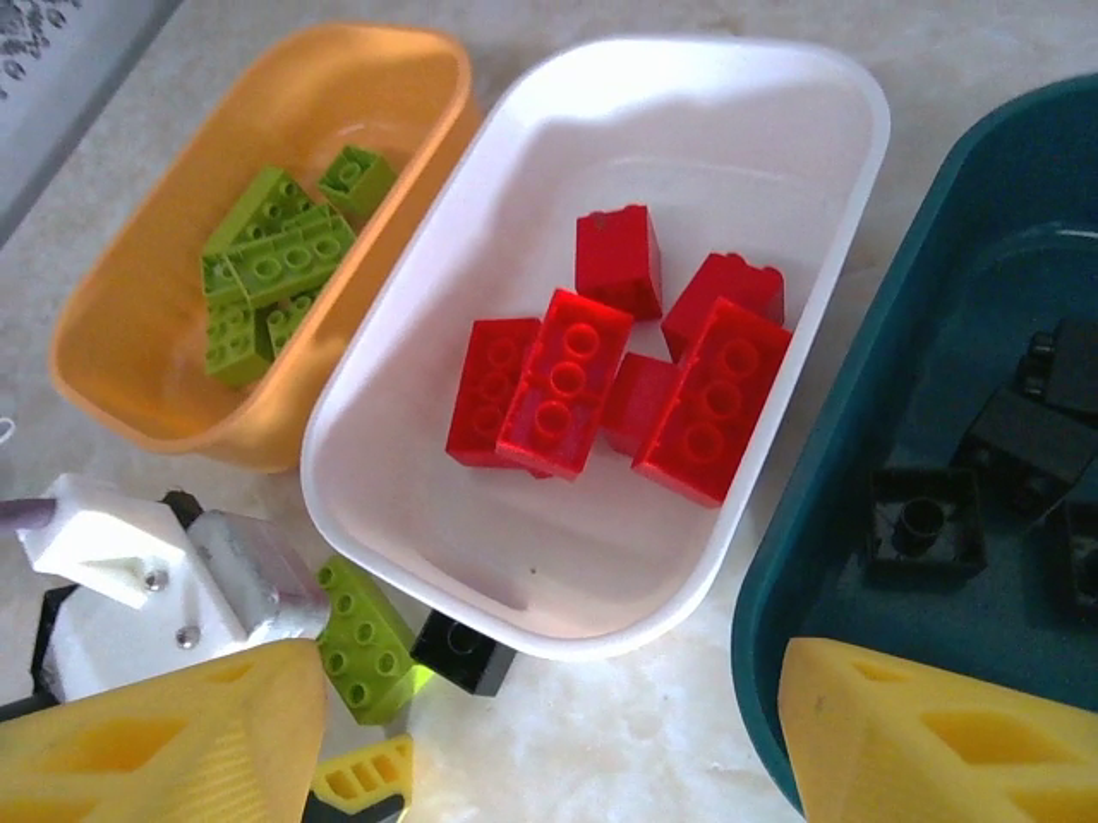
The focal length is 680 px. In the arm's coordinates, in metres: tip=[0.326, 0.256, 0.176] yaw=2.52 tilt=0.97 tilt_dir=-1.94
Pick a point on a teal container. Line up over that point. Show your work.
Teal container: at (772, 602)
Where the gripper would land: (713, 724)
Offset right in the image ~ 0.027 m
Offset up in the image ~ 0.029 m
Image right, in the arm's axes = (cos(yaw), sin(yaw)) = (cos(2.52), sin(2.52)) = (-0.813, 0.582)
Image up, in the arm's axes = (-sin(yaw), cos(yaw)) = (-0.582, -0.813)
Move = offset right * image right + offset up * image up = 0.027 * (-0.813, 0.582) + 0.029 * (-0.582, -0.813) = (-0.039, -0.008) m
Goal = tip + move = (0.326, 0.256) + (-0.039, -0.008) = (0.287, 0.248) m
Length of the move = sqrt((-0.039)**2 + (-0.008)**2) = 0.040 m
Lined up already (within 0.02 m)? 0.040 >= 0.02, so no
